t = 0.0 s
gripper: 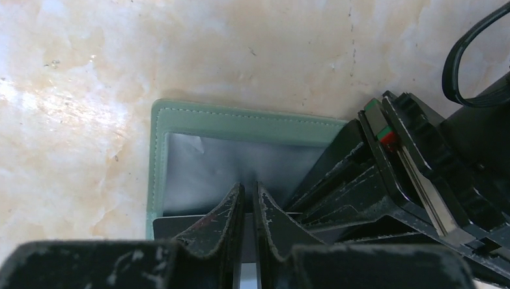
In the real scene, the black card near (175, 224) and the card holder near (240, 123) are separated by 6.3cm, point to point.
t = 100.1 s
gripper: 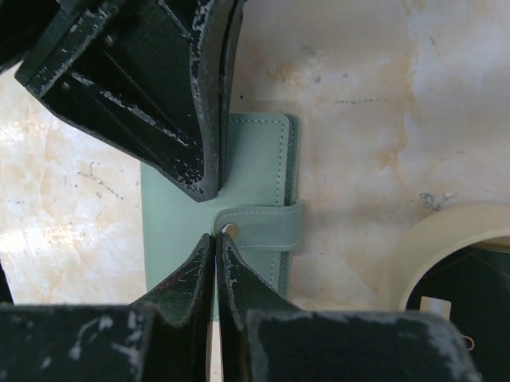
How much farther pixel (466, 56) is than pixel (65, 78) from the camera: 3.3cm.
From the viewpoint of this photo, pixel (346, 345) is 3.3cm away.
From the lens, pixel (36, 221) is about 20.8cm away.
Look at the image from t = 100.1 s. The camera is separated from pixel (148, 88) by 11.4cm.
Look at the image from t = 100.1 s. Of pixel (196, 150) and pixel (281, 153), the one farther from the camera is pixel (281, 153).
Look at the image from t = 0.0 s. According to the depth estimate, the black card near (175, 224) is 14.7cm from the camera.
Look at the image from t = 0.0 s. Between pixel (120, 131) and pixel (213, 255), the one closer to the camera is pixel (213, 255).
